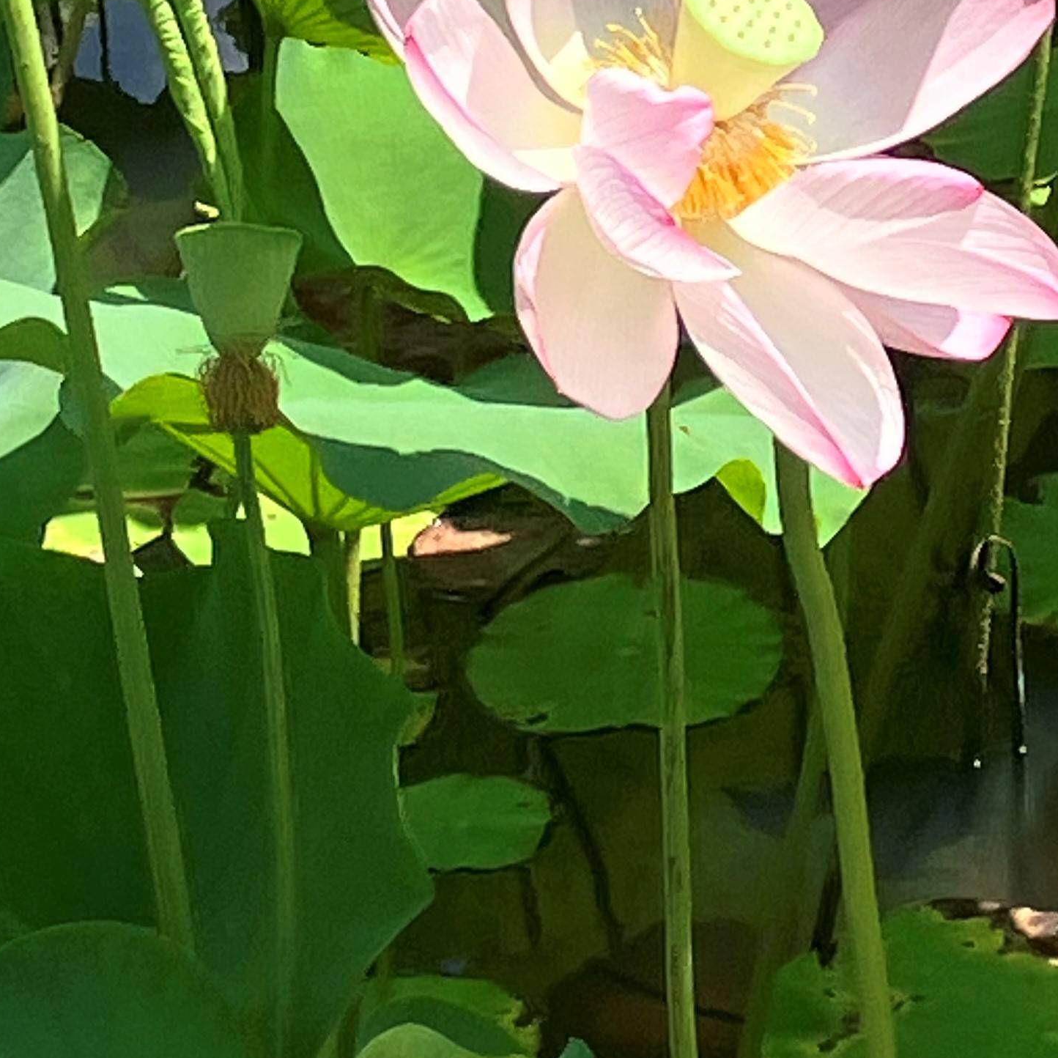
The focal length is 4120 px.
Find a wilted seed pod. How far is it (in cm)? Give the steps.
Pixel: (239, 316)
Edge pixels: (237, 220), (242, 431)
Span in pixels = sqrt((242 - 237)^2 + (431 - 220)^2) = 211 px
Actual span ≈ 6.6 cm
Depth = focal length * actual span / span in pixels = 4120 * 6.6 / 211 = 128.9 cm
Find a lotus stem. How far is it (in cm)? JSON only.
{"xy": [83, 354], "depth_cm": 131.5}
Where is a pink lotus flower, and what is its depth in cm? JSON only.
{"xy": [719, 127], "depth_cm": 112.9}
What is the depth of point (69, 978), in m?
1.323
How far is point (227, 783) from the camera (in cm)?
151.0
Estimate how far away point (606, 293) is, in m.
1.087
